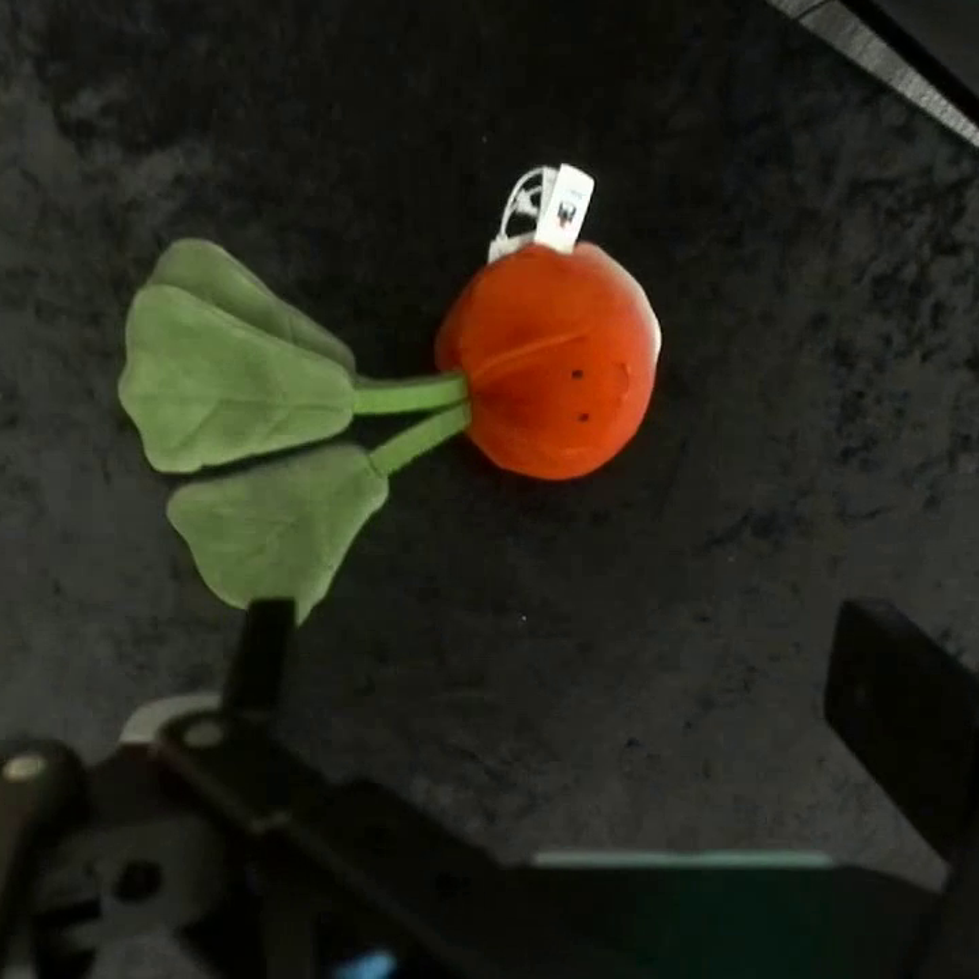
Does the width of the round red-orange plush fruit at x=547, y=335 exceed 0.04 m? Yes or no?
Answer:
yes
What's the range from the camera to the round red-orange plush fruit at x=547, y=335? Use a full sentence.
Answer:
From the viewpoint of this photo, the round red-orange plush fruit at x=547, y=335 is 0.316 m away.
